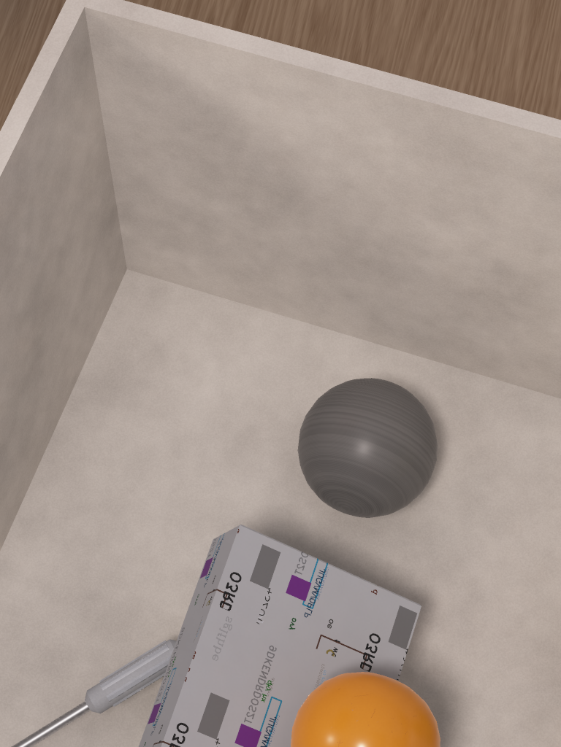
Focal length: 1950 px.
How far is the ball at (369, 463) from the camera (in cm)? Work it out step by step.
Physical span ~ 6.5 cm
Edge pixels: (357, 379), (377, 516)
Span in pixels = sqrt((377 - 357)**2 + (516 - 379)**2) = 138 px
Distance = focal length * physical span / span in pixels = 1950 * 6.5 / 138 = 91.8 cm
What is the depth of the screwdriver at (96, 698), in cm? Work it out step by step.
Physical span ~ 1.2 cm
Edge pixels: (90, 688), (104, 711)
Span in pixels = sqrt((104 - 90)**2 + (711 - 688)**2) = 27 px
Distance = focal length * physical span / span in pixels = 1950 * 1.2 / 27 = 86.7 cm
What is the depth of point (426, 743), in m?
0.785
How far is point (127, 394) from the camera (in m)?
0.986
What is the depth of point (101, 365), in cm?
99.4
